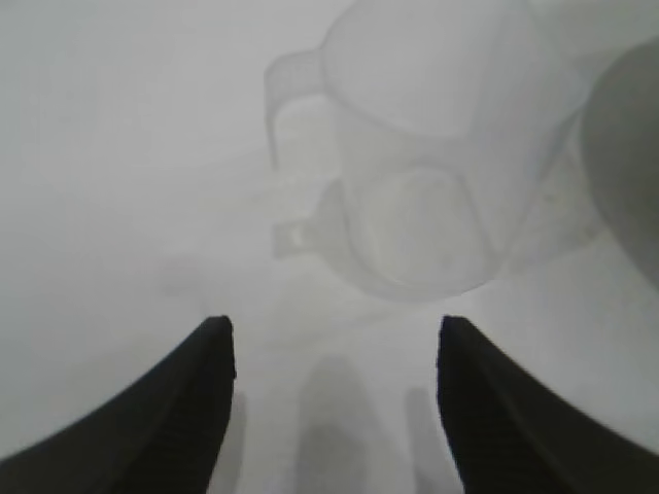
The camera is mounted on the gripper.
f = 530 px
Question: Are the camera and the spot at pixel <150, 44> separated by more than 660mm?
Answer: No

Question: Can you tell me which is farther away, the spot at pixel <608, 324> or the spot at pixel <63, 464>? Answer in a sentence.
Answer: The spot at pixel <608, 324> is the farther one.

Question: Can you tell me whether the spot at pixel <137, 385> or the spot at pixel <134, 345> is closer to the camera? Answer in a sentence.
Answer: The spot at pixel <137, 385> is closest.

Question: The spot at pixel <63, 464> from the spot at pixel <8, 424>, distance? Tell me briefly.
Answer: About 132mm apart.

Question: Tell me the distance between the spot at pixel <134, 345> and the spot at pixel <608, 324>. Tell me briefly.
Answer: Approximately 164mm.

